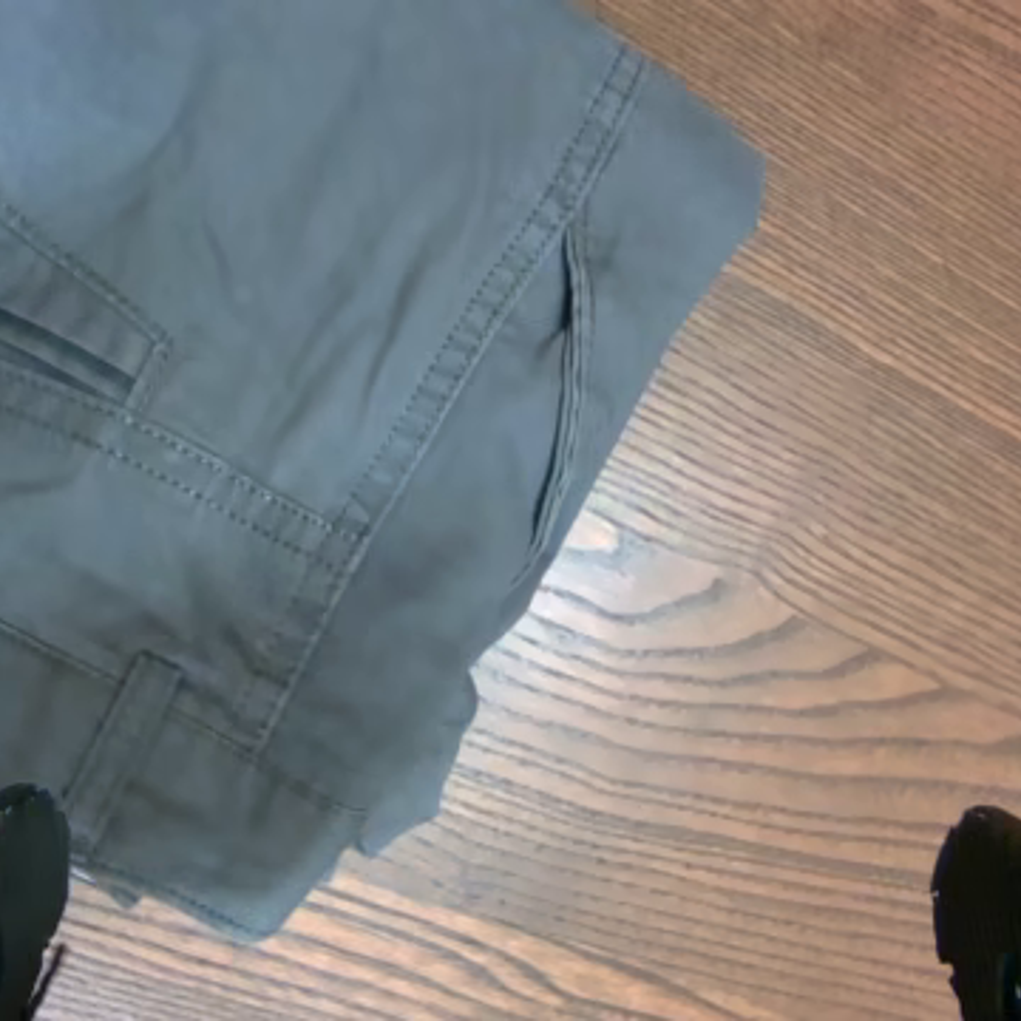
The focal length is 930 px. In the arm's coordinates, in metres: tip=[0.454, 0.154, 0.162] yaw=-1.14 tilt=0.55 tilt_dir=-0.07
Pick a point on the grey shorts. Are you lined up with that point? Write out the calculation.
Grey shorts: pixel (24, 338)
Spot straight below the gripper: (350, 666)
Gap right in the image ≈ -0.074 m
Gap up in the image ≈ 0.075 m
Image right, in the arm's axes = (cos(yaw), sin(yaw)) = (cos(-1.14), sin(-1.14)) = (0.418, -0.909)
Image up, in the arm's axes = (-sin(yaw), cos(yaw)) = (0.909, 0.418)
Move = gap right × image right + gap up × image up = -0.074 × (0.418, -0.909) + 0.075 × (0.909, 0.418) = (0.037, 0.099) m
Goal = tip + move = (0.454, 0.154) + (0.037, 0.099) = (0.491, 0.253) m
Length of the move = √(0.037² + 0.099²) = 0.106 m
Lined up (within 0.02 m)? 0.106 ≥ 0.02, so no
